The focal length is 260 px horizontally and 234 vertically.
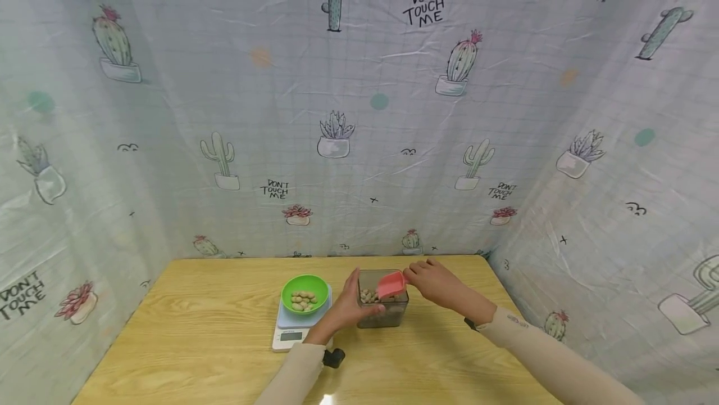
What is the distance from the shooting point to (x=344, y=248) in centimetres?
84.2

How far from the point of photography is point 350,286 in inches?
23.79

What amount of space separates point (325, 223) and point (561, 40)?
0.691m

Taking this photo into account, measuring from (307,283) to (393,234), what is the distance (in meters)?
0.304

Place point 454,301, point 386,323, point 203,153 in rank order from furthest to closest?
point 386,323 → point 203,153 → point 454,301

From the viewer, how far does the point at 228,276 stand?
2.499 feet

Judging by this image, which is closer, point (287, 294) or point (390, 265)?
point (287, 294)

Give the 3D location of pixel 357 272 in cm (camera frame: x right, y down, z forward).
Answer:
(-1.1, 17.9, 63.0)

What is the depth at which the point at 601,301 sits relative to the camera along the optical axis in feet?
1.736

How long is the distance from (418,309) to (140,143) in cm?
81.2

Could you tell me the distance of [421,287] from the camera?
0.535 m

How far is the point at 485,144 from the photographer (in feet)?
2.116

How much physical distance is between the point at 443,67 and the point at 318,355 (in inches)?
25.48

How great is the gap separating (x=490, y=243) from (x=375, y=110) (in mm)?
638

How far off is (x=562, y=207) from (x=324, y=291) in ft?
2.140

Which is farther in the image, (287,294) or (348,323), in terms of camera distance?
(287,294)

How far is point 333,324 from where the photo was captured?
526 millimetres

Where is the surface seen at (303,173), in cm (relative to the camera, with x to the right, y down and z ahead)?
(-14.6, -8.6, 65.7)

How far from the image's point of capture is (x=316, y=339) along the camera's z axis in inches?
19.78

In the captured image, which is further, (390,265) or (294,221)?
(390,265)

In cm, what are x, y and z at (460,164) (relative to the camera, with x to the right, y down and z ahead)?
(25.4, -11.4, 68.2)

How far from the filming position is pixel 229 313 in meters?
0.673

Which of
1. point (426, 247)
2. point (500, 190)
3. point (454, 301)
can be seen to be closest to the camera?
point (454, 301)
